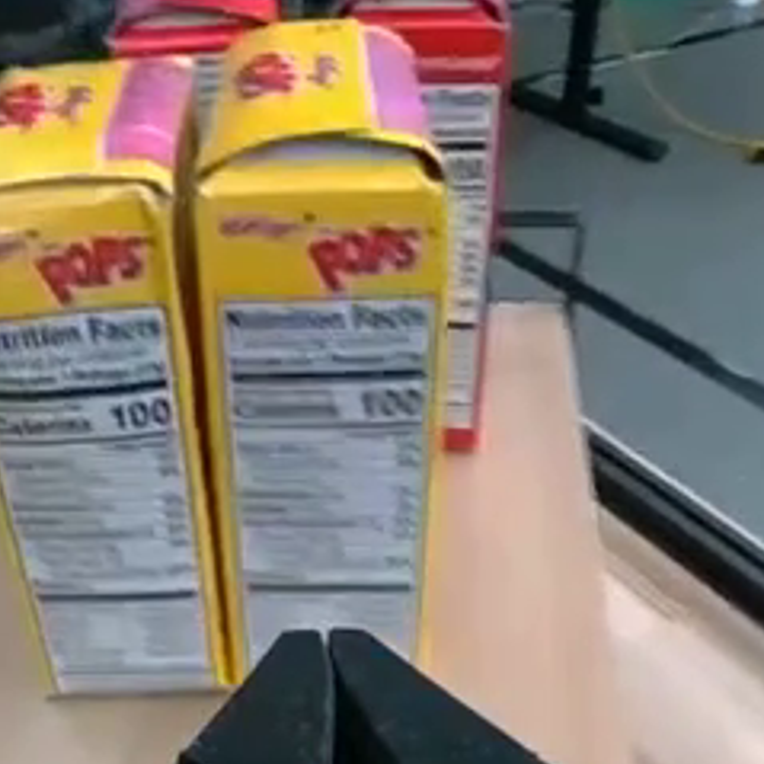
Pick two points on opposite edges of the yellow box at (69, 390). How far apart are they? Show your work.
Real span ≈ 13.1 cm
Edges: (49, 69), (88, 691)
Apparent span = √((88 - 49)² + (691 - 69)²) = 623 px
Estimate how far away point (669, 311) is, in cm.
230.9
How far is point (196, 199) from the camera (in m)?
0.17
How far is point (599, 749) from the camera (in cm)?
22.1
